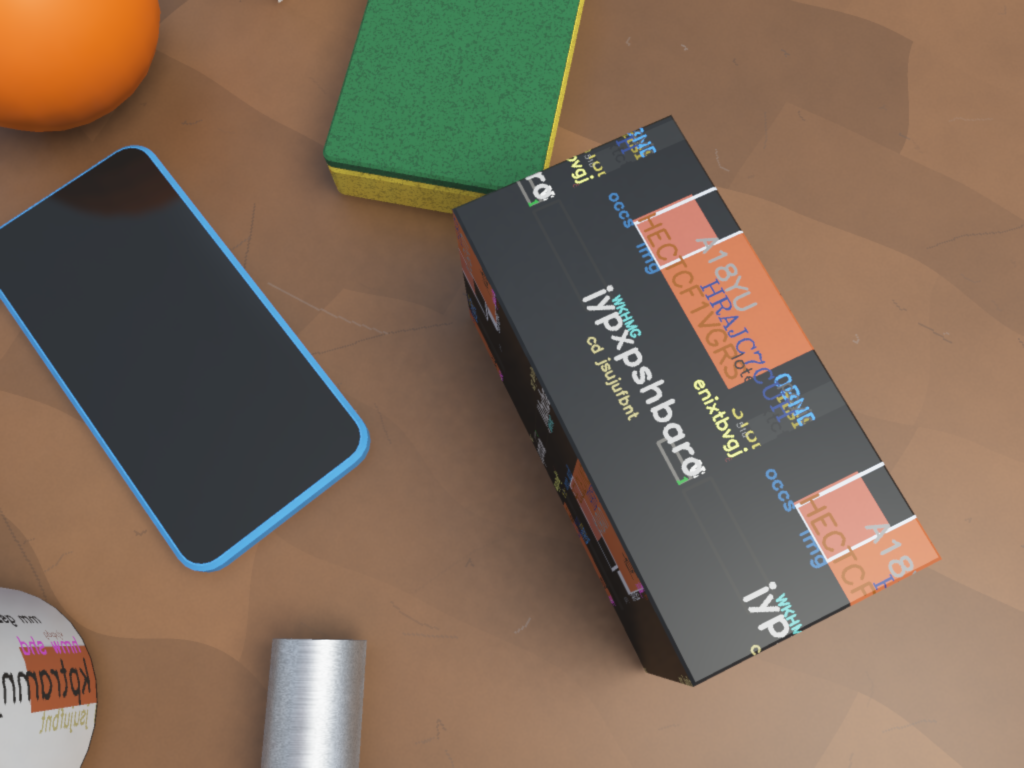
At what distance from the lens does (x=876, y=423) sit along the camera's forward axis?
27.6 centimetres

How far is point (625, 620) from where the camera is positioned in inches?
9.69

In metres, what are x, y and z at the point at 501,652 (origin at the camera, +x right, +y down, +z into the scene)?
(-0.003, 0.081, 0.258)

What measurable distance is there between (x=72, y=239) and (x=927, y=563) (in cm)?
27.6

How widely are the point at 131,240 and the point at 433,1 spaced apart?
0.132 metres

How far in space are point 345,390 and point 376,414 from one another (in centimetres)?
1.3

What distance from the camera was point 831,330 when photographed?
0.935 feet

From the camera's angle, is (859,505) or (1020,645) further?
(1020,645)

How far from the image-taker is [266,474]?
0.266m

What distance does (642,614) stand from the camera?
0.208 metres

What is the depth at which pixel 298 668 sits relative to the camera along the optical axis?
0.761ft

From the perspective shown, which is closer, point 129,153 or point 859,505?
point 859,505

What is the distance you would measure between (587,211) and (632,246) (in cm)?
1.5

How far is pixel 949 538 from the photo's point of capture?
0.265 m

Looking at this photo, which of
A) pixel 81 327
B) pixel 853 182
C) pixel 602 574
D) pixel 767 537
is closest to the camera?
pixel 767 537

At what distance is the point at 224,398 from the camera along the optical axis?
0.273 metres

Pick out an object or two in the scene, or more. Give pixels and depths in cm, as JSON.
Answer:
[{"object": "box", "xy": [679, 406], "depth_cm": 20.0}]

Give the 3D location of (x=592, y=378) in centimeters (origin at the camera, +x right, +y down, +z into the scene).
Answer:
(1.9, -0.1, 20.2)
